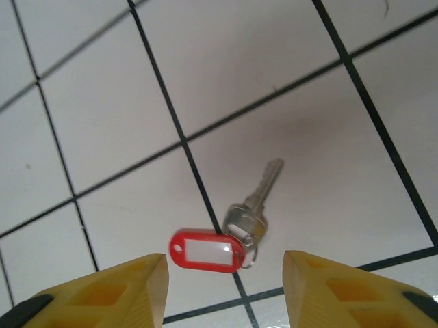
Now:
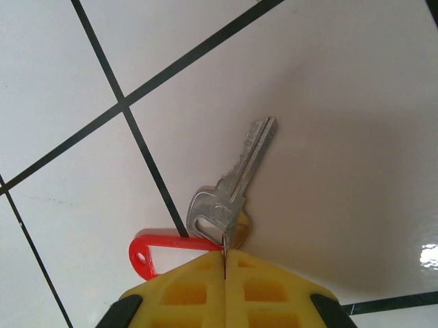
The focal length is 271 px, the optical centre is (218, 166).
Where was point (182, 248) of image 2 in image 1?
[213, 241]
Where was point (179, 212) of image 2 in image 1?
[216, 216]
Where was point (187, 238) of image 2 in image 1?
[219, 234]
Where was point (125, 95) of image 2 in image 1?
[186, 135]
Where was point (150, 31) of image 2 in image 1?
[208, 99]
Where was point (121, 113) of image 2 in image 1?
[181, 147]
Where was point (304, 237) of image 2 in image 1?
[300, 232]
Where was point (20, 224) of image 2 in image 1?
[82, 227]
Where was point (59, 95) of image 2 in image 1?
[135, 133]
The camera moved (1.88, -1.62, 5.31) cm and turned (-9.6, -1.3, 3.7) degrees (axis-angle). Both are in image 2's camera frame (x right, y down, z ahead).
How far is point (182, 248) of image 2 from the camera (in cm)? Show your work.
In image 1: (213, 241)
Lens distortion: small
With the camera's turn undone = (213, 241) rotated by (9.6, 1.3, -3.7) degrees = (222, 194)
Shift in y = 194 - 248 = -54 px
Pixels from centre = 194 - 166 = 28 px
Depth = (focal length × move down - pixels from centre × move ahead) / shift = (271 × (-1.62) - 28 × 5.31) / (-54) = (-439.02 - 148.68) / (-54) = -587.7 / (-54) = 10.9 cm
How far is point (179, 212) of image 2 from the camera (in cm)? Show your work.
In image 1: (216, 216)
Lens distortion: small
With the camera's turn undone = (216, 216) rotated by (9.6, 1.3, -3.7) degrees = (224, 170)
Shift in x = 224 - 179 = 45 px
Pixels from centre = 224 - 218 = 6 px
Depth = (focal length × move right - pixels from centre × move ahead) / shift = (271 × 1.88 - 6 × 5.31) / 45 = (509.48 - 31.86) / 45 = 477.62 / 45 = 10.6 cm
